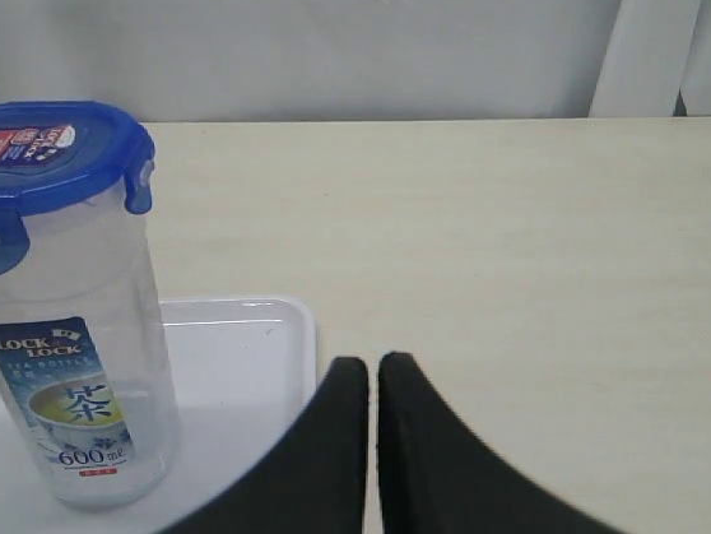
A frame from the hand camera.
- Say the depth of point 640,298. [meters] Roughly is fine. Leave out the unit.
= 0.44
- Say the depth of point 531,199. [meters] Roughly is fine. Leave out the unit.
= 0.55
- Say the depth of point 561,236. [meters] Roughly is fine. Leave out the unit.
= 0.50
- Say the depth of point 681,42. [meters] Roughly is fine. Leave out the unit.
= 0.64
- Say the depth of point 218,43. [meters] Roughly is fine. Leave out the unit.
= 0.64
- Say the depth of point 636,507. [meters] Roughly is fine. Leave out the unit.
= 0.31
